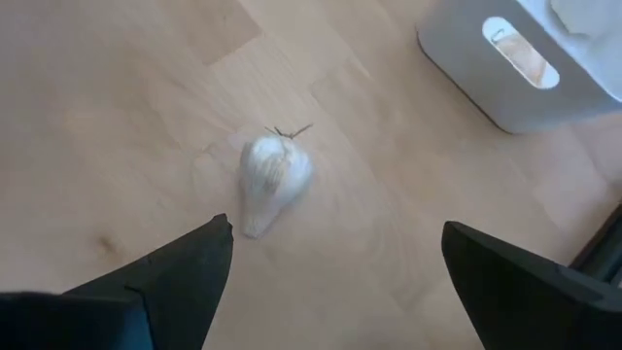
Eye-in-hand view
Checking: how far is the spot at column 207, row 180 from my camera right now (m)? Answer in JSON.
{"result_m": 0.203}
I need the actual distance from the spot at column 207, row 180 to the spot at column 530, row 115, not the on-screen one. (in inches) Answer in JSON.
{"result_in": 8.9}
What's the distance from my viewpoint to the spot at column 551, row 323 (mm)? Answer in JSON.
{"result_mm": 66}
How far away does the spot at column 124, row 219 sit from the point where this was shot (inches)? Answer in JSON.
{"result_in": 7.5}
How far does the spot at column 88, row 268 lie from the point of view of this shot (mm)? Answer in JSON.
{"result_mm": 182}
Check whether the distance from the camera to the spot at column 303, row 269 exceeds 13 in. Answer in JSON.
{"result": false}
